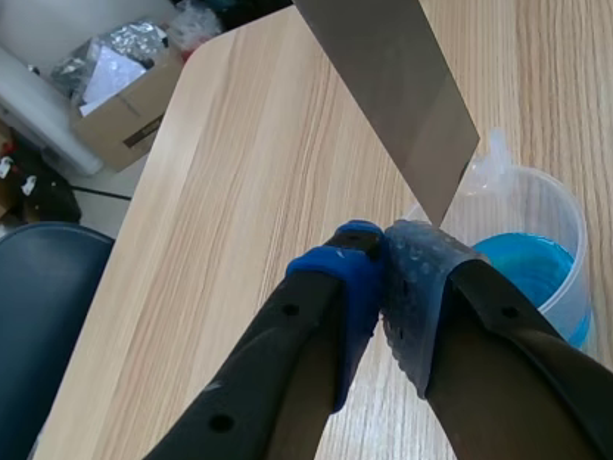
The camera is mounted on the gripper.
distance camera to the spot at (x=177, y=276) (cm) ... 50.8
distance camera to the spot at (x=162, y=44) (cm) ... 210.8
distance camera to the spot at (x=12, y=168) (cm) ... 195.7
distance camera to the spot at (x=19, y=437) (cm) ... 54.0
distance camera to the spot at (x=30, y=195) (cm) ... 198.8
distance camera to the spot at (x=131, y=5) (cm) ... 226.0
